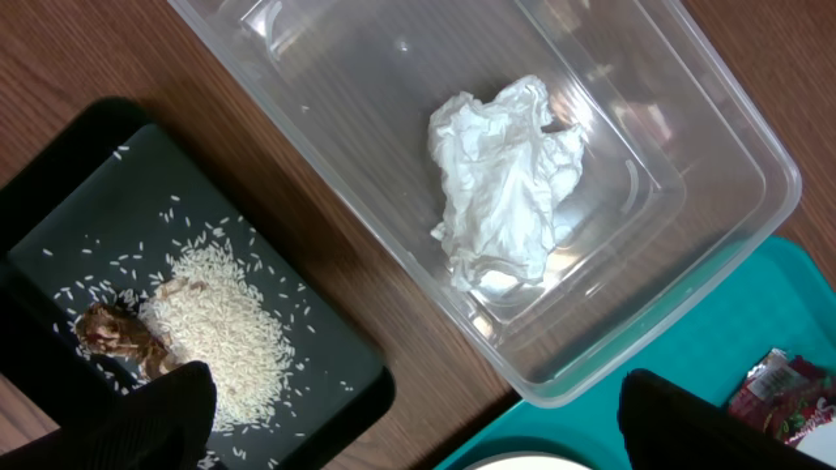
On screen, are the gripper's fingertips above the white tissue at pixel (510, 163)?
No

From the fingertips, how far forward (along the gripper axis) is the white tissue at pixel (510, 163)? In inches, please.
7.2 in

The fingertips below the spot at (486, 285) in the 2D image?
Yes

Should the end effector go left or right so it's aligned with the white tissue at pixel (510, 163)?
Right

